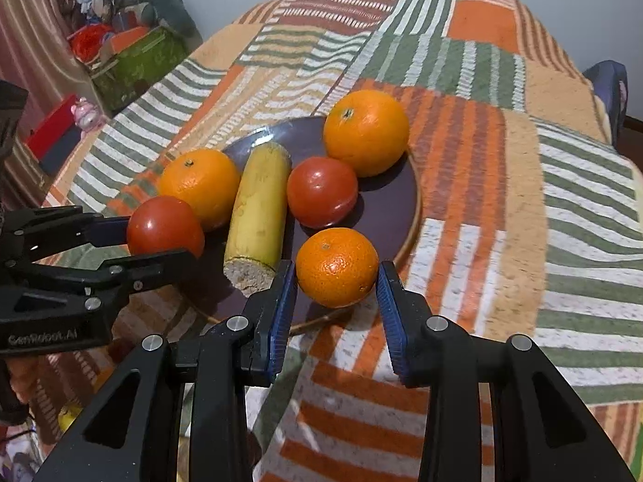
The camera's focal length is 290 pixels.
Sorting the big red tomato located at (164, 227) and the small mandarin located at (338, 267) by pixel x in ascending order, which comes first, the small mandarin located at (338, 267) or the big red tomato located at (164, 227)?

The big red tomato

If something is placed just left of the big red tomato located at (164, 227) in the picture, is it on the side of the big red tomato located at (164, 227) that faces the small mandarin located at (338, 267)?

No

